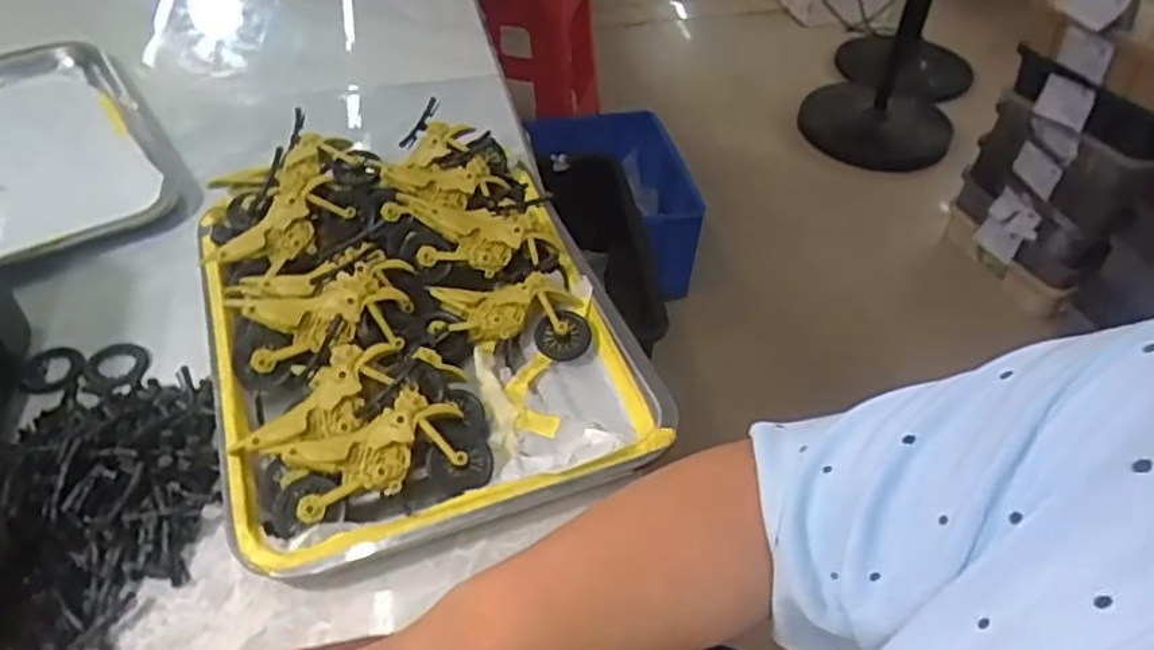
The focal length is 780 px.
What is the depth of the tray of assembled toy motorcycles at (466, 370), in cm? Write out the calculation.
Opposite edges: (228, 532), (665, 388)
Physical size ≈ 31.2 cm
Size in pixels = √((665 − 228)² + (532 − 388)²) = 460 px
Depth = focal length × physical size / size in pixels = 780 × 31.2 / 460 = 52.9 cm
